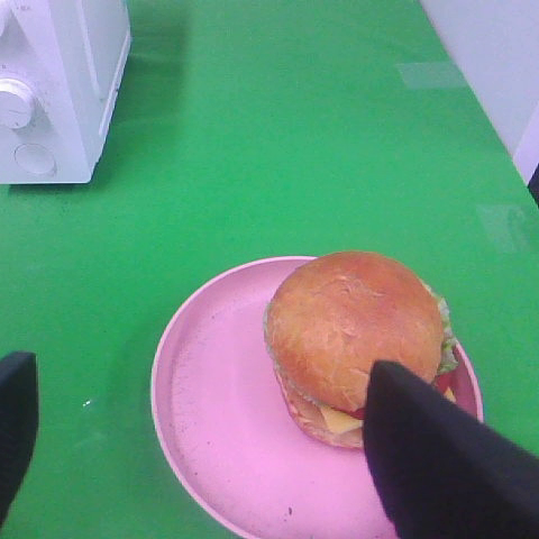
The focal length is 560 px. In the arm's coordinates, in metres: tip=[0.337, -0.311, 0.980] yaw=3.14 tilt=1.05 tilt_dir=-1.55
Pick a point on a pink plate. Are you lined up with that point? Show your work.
Pink plate: at (218, 417)
Spot straight below the gripper: below the image
Offset right in the image ≈ 0.003 m
Offset up in the image ≈ 0.095 m
Image right, in the arm's axes = (cos(yaw), sin(yaw)) = (cos(3.14), sin(3.14)) = (-1.000, 0.002)
Image up, in the arm's axes = (-sin(yaw), cos(yaw)) = (-0.002, -1.000)
Move = offset right * image right + offset up * image up = 0.003 * (-1.000, 0.002) + 0.095 * (-0.002, -1.000) = (-0.003, -0.095) m
Goal = tip + move = (0.337, -0.311) + (-0.003, -0.095) = (0.334, -0.406) m
Distance to move = sqrt((-0.003)^2 + (-0.095)^2) = 0.095 m
Lined up (within 0.02 m)? 0.095 >= 0.02, so no
